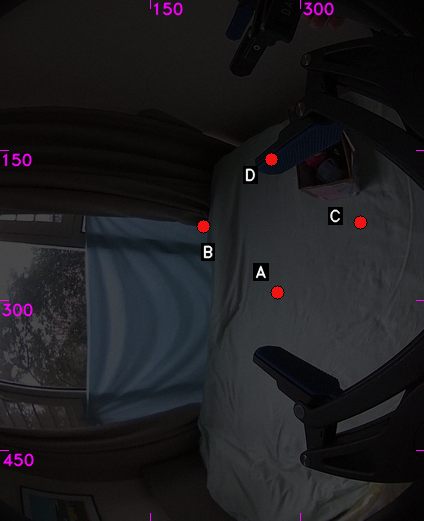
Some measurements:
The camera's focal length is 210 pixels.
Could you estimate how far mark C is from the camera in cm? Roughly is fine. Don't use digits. forty-five centimetres
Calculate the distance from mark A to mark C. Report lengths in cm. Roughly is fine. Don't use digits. thirty-seven centimetres
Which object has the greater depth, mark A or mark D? mark A
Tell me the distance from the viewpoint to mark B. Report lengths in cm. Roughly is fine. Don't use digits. one hundred six centimetres
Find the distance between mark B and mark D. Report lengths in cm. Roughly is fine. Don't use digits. ninety-eight centimetres
